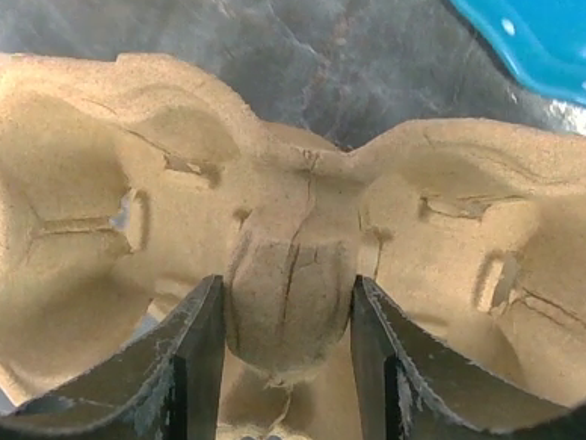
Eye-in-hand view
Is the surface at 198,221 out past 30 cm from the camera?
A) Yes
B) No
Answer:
B
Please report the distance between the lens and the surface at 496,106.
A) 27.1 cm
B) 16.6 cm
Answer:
A
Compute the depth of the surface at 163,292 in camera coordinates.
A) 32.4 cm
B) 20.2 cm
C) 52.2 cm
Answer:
B
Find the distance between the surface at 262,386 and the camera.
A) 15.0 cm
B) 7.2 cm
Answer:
A
